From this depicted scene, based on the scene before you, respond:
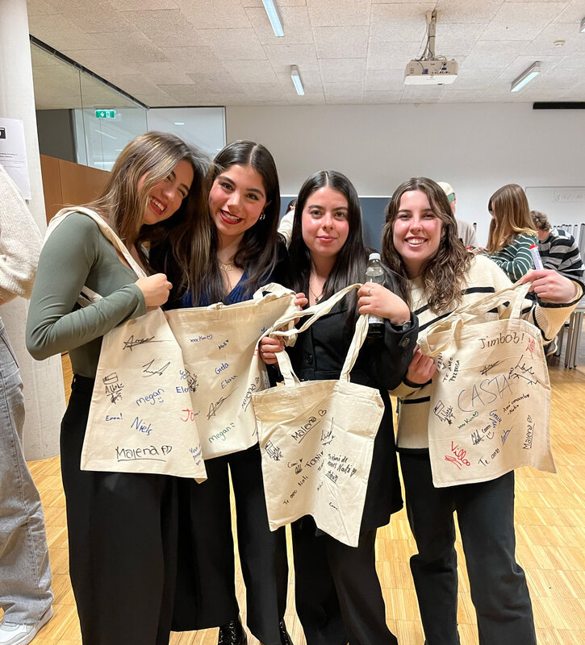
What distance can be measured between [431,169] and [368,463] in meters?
7.06

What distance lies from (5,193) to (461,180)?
708 cm

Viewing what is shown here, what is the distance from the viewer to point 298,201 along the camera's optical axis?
1297 mm

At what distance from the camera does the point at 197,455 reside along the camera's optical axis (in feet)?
3.46

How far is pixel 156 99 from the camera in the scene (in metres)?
6.79

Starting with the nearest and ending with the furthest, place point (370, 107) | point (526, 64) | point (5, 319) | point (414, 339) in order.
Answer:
point (414, 339) < point (5, 319) < point (526, 64) < point (370, 107)

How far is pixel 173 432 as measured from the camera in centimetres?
104

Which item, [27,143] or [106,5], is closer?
[27,143]

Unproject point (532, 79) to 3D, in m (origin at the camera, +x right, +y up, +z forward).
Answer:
(3.06, 3.09, 5.79)

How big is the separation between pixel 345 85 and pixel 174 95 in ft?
8.15

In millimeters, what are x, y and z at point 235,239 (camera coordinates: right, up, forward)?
(-174, 251, 1380)

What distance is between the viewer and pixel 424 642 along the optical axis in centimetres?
149

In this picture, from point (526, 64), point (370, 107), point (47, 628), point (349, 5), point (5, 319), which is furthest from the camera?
point (370, 107)

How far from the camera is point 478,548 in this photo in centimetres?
112

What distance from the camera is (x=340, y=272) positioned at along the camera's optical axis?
1273 mm

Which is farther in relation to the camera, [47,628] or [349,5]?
[349,5]

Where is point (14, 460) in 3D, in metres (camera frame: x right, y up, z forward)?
(-0.89, -0.45, 1.47)

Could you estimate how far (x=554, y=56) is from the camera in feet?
16.5

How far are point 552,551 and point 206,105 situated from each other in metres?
7.18

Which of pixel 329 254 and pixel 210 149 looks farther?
pixel 210 149

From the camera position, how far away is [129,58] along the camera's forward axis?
16.7 ft

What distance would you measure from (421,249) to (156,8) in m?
4.02

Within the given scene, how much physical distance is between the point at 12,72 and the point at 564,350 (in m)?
6.21
